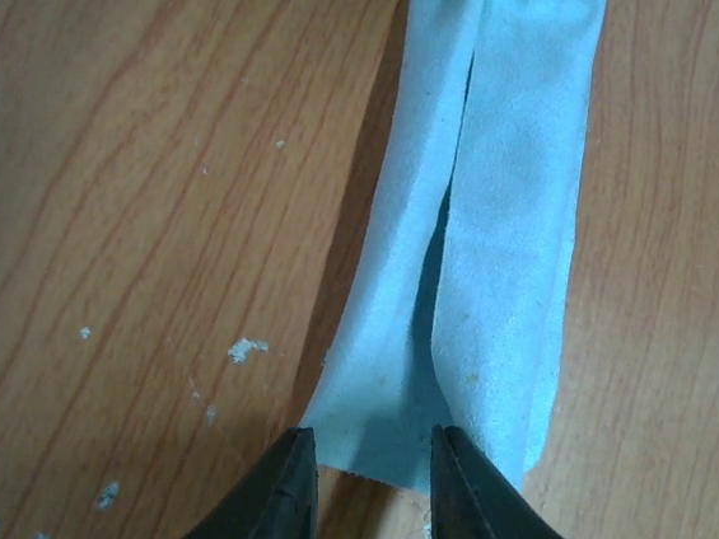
Can you tell how far pixel 230,262 is from the camera? Tell me briefly. Answer: That's 0.099 m.
Please determine how far apart pixel 349,495 and pixel 76,172 are. Tell me briefly. Answer: Just about 0.082 m.
What's the distance from my viewpoint to pixel 76,172? Tell me briefly. Answer: The depth is 0.095 m.
Looking at this photo, is pixel 349,495 or pixel 694,173 farther from where the picture was taken? Tell me briefly. Answer: It's pixel 694,173.
